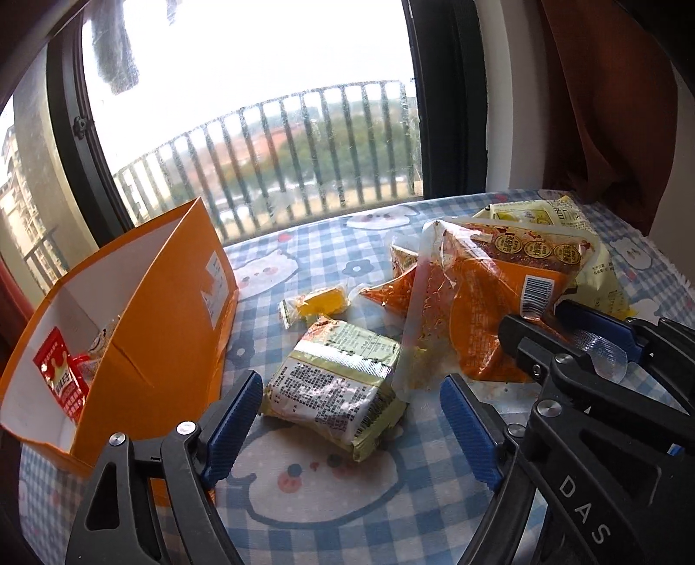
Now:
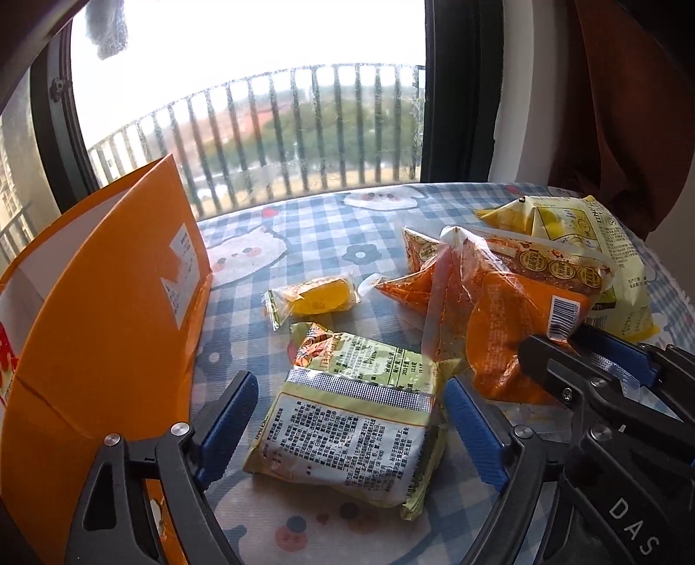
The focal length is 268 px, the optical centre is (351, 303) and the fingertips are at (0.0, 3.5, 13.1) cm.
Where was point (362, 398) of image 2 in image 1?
[340, 363]
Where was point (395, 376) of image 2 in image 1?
[367, 352]
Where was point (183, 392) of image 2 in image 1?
[216, 379]
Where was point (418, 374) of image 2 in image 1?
[385, 352]
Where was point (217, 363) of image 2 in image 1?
[243, 355]
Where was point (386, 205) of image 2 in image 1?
[382, 224]
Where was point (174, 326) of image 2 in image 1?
[210, 327]
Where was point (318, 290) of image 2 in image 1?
[318, 297]
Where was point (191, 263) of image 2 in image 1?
[221, 281]
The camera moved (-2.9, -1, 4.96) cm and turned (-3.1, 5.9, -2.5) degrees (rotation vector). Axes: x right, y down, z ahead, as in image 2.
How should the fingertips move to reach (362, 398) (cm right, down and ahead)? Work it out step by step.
Match in image 1: (340, 363)
Lens distortion: small
With the camera's turn undone = (340, 363) rotated by (3.1, -5.9, 2.5) degrees = (310, 347)
Parallax in x = 310 - 362 = -52 px
Pixels from centre = 310 - 351 = -41 px
Depth = (focal length * move right - pixels from centre * move ahead) / parallax = (268 * (-2.9) - (-41) * 4.96) / (-52) = (-777.2 - (-203.36)) / (-52) = -573.84 / (-52) = 11.0 cm
Right of the camera: about 0.5 cm
Down from the camera: about 4.1 cm
Offset = (right, down, depth) - fingertips = (0.5, 4.1, 11.0) - (0.0, 3.5, 13.1) = (0.5, 0.6, -2.1) cm
Between the fingers? yes
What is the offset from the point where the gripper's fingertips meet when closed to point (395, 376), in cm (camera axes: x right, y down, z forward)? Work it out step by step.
Match in image 1: (367, 352)
Lens distortion: small
With the camera's turn undone = (367, 352) rotated by (3.1, -5.9, 2.5) degrees = (338, 337)
Parallax in x = 338 - 395 = -57 px
Pixels from centre = 338 - 351 = -13 px
Depth = (focal length * move right - pixels from centre * move ahead) / parallax = (268 * (-2.9) - (-13) * 4.96) / (-57) = (-777.2 - (-64.48)) / (-57) = -712.72 / (-57) = 12.5 cm
Right of the camera: about 2.2 cm
Down from the camera: about 3.5 cm
Offset = (right, down, depth) - fingertips = (2.2, 3.5, 12.5) - (0.0, 3.5, 13.1) = (2.2, 0.0, -0.6) cm
Between the fingers? maybe
